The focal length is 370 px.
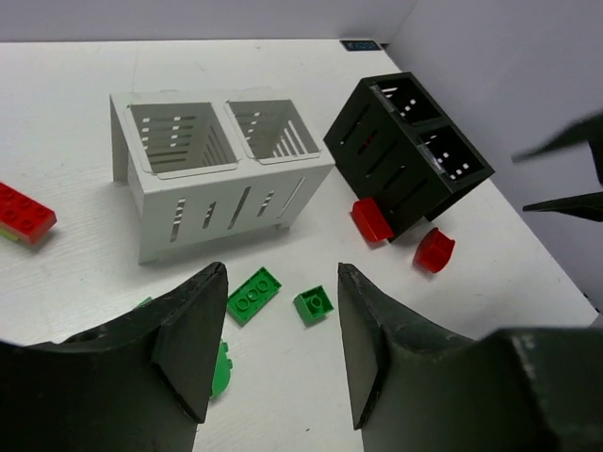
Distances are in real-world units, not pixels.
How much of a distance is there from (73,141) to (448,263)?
527 mm

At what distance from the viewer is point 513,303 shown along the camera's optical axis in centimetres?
56.4

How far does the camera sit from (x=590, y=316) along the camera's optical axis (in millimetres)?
620

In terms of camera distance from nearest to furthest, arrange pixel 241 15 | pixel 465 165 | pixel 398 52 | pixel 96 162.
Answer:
1. pixel 96 162
2. pixel 465 165
3. pixel 241 15
4. pixel 398 52

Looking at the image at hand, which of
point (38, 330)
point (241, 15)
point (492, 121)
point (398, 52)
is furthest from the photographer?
point (398, 52)

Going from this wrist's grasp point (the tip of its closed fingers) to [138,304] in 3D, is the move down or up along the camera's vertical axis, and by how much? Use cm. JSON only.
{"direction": "down", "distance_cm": 5.7}

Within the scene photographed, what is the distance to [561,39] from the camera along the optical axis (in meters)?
0.611

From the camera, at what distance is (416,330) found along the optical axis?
3.11 inches

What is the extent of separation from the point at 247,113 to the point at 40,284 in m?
0.258

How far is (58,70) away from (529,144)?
2.550 feet

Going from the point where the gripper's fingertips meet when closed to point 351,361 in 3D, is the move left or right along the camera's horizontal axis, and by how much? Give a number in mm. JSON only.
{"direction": "right", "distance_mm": 22}

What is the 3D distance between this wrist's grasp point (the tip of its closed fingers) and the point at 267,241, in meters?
0.307

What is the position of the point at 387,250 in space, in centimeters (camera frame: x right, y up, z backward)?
(13.1, -3.0, -52.1)

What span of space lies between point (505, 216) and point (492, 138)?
17.2 centimetres

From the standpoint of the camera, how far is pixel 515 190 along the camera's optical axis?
733mm

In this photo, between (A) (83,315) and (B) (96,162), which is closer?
(A) (83,315)

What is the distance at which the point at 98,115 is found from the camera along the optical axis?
452 mm

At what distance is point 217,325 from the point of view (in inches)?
5.19

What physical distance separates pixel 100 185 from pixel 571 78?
74.0cm

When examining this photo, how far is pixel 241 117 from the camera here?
15.21 inches

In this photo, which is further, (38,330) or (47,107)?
(47,107)

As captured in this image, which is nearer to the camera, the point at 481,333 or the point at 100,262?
the point at 100,262

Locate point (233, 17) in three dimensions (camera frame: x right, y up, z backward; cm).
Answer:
(-9.8, 34.1, -58.9)

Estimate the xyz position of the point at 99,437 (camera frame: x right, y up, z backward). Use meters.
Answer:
(-0.032, -0.034, -0.060)

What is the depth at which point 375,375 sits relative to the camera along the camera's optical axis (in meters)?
0.077

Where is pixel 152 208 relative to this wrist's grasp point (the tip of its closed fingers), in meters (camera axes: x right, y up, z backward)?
(-0.111, 0.034, -0.153)
